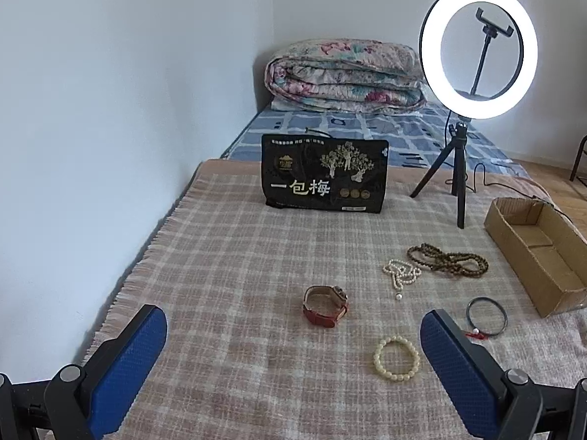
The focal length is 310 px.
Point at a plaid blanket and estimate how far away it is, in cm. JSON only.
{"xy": [239, 267], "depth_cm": 46.3}
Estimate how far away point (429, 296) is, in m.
0.40
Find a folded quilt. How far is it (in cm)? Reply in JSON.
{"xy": [344, 74], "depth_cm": 118.8}
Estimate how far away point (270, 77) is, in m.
1.19
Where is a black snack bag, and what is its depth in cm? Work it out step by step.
Location: (324, 179)
Edges: (260, 168), (386, 176)
Size in pixels = sqrt((386 - 260)^2 + (176 - 168)^2) = 126 px
True size: about 23.7 cm
Distance from the camera = focal length * true size / size in pixels = 310 * 23.7 / 126 = 58.3 cm
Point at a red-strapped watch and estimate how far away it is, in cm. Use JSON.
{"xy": [326, 306], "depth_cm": 40.2}
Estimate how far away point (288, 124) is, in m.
1.13
